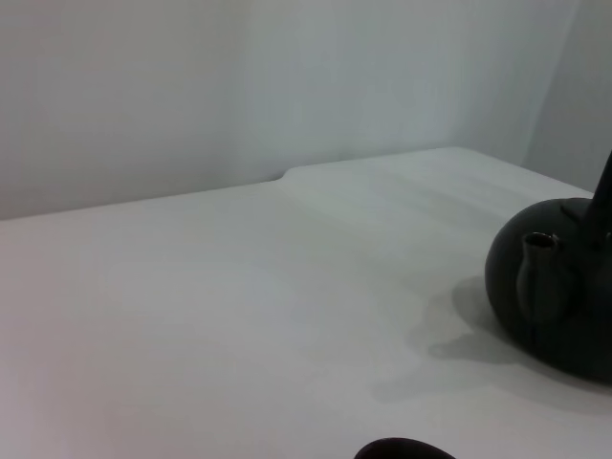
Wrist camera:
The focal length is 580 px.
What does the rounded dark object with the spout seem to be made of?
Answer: It seems to be made of dark ceramic or metal, though the photo doesn't make clear which.
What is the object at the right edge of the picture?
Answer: A dark teapot or kettle
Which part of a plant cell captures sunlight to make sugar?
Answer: The chloroplast
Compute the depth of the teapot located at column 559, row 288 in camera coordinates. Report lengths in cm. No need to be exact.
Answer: 30 cm
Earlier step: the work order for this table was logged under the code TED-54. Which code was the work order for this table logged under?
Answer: The work order was logged under the code TED-54.
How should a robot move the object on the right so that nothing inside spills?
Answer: Keep it upright and move slowly
